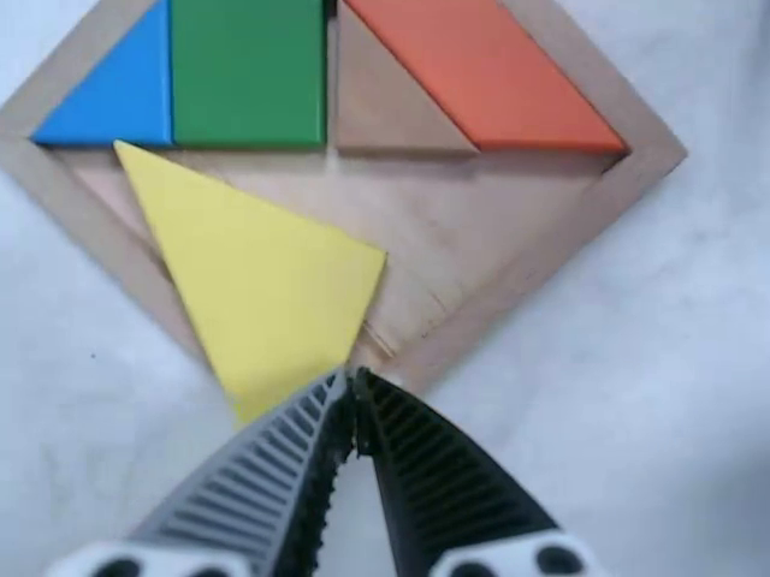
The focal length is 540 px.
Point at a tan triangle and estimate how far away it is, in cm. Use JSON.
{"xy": [386, 113], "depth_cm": 12.7}
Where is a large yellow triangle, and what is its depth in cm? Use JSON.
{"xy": [277, 285], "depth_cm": 13.4}
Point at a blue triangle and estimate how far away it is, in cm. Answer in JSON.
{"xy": [122, 102], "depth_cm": 12.9}
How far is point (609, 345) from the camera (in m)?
0.143
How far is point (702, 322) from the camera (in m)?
0.142
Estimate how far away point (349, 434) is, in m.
0.119
